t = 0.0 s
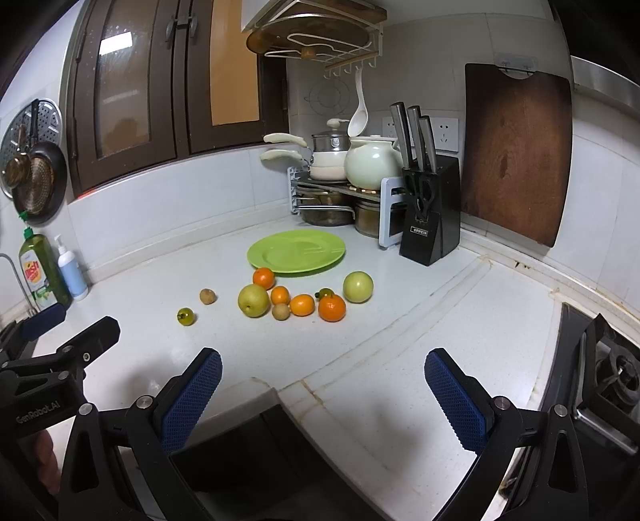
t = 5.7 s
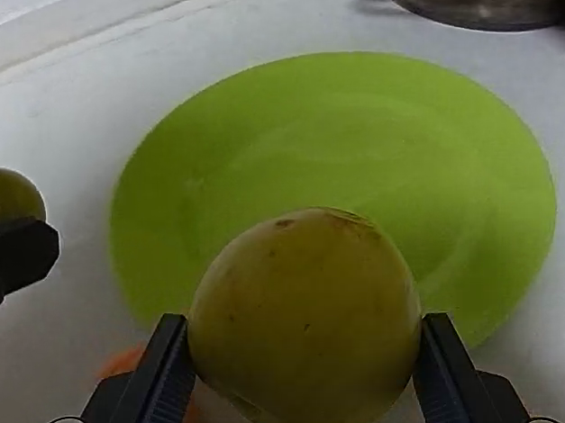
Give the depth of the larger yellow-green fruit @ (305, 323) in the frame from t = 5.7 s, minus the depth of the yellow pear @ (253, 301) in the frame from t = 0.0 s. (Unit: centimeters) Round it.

-26

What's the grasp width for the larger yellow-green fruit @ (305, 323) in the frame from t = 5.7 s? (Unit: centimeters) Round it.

5

